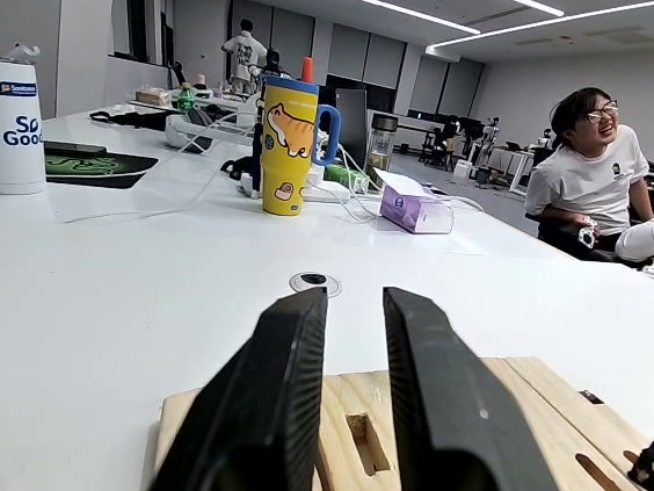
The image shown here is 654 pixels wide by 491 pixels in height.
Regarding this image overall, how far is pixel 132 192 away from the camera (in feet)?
1.938

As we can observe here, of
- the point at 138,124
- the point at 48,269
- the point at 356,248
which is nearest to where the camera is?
the point at 48,269

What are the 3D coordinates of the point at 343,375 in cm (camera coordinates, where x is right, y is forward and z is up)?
(1.1, 21.9, -8.3)

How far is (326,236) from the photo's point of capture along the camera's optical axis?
540 millimetres

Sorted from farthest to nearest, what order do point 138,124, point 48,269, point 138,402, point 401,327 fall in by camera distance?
point 138,124 → point 48,269 → point 138,402 → point 401,327

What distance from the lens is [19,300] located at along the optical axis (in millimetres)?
286

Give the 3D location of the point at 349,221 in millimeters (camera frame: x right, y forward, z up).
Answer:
(42, 637, 43)

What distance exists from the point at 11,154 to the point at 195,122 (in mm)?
555

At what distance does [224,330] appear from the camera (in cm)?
28.6

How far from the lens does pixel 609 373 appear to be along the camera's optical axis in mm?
302

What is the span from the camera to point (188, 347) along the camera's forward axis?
0.261 m

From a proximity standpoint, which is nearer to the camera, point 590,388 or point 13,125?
point 590,388

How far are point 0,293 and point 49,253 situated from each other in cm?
7.7

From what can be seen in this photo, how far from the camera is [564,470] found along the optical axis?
17.3 centimetres

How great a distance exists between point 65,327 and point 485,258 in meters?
0.537

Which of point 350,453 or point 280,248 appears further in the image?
point 280,248

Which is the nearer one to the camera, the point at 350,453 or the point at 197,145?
the point at 350,453

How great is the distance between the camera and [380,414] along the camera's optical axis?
0.192 metres

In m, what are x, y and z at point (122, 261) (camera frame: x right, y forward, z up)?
(-0.204, 0.368, -0.017)

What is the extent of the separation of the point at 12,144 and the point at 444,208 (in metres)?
0.638

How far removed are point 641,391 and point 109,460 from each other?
15.82 inches

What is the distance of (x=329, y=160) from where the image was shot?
638 millimetres

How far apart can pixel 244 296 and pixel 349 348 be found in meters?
0.118
